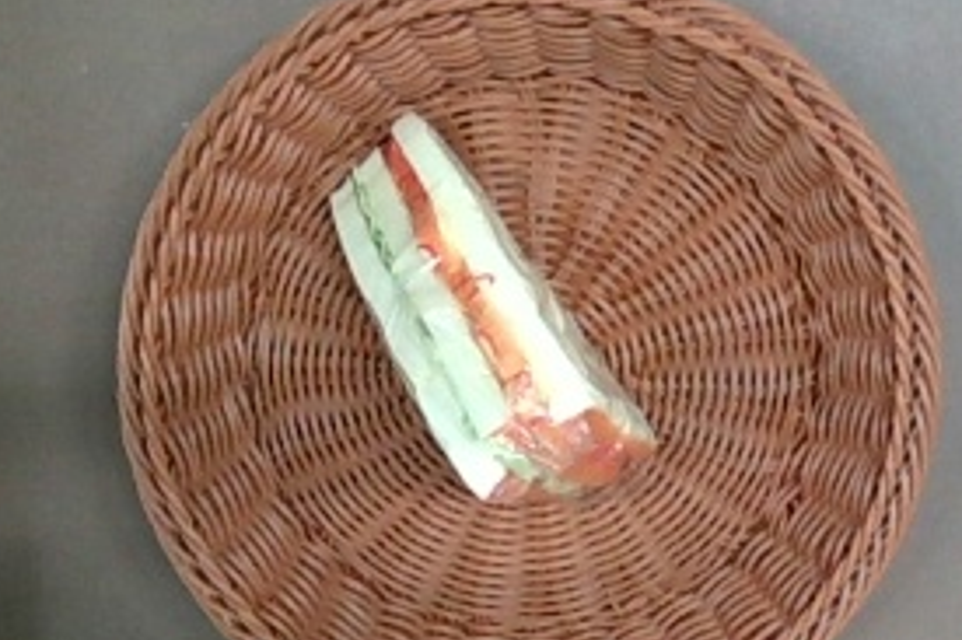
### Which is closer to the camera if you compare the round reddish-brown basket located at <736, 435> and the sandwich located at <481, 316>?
The sandwich

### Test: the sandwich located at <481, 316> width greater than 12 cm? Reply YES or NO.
NO

